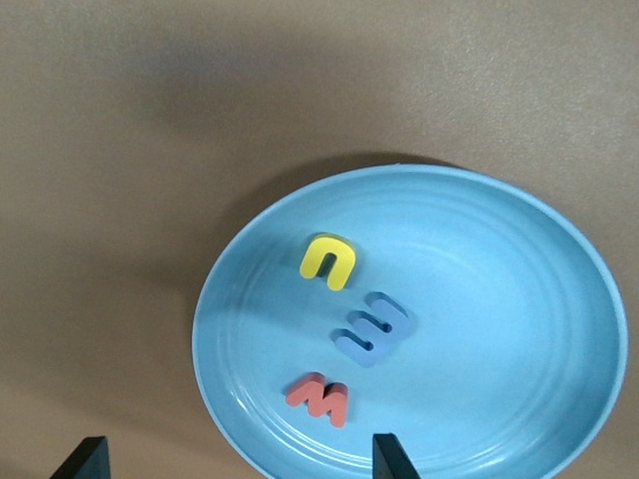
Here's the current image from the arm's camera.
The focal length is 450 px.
| remaining gripper advance to the blue letter seen at 372,328 | 2 in. |
| the yellow letter seen at 332,244 L/R of the fingertips | Right. |
| the blue letter seen at 372,328 lateral side vs the fingertips | Right. |
| the blue plate seen at 512,345 lateral side vs the fingertips | Right. |
| TCP approach distance the red letter seen at 317,401 | 3 in. |
| required lateral move for the red letter seen at 317,401 | Right. |
